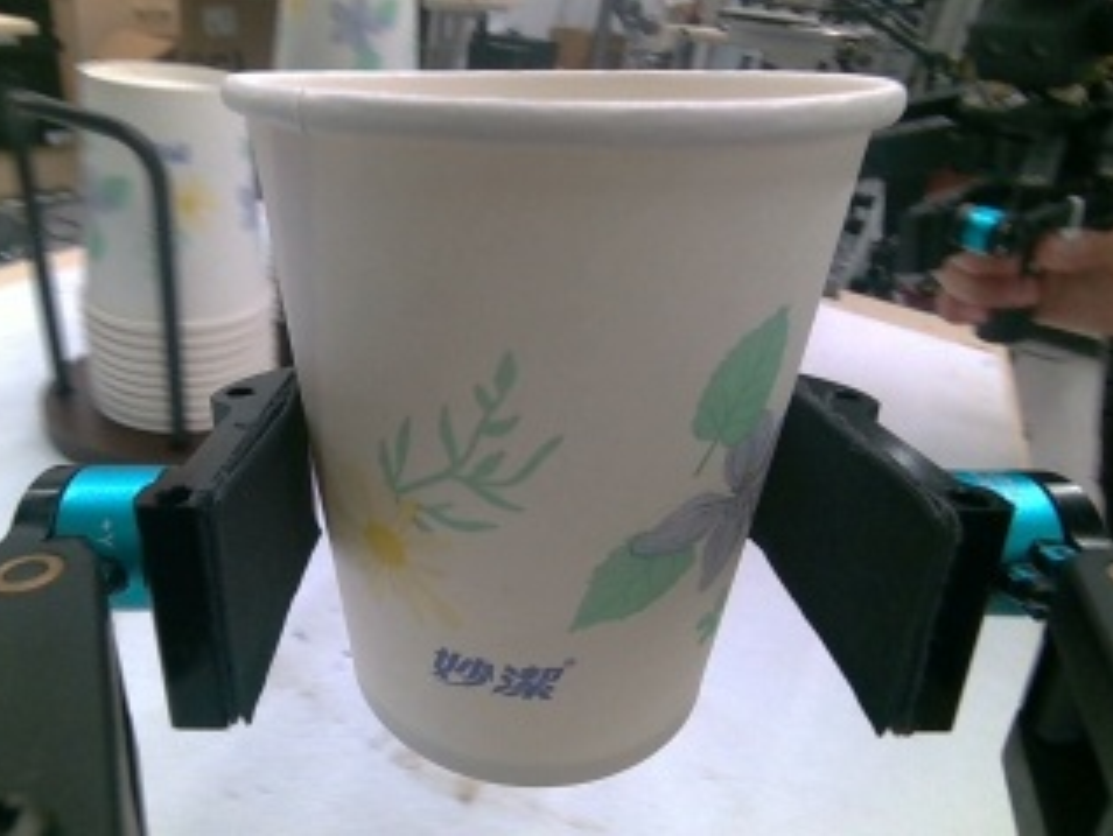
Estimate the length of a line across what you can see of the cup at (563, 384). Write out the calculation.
Actual size: about 9.0 cm
Endpoints: (563, 75), (563, 781)
Size in the image = 781 - 75 = 706 px
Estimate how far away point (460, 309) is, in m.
0.065
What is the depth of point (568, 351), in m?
0.066
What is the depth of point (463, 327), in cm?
6.6
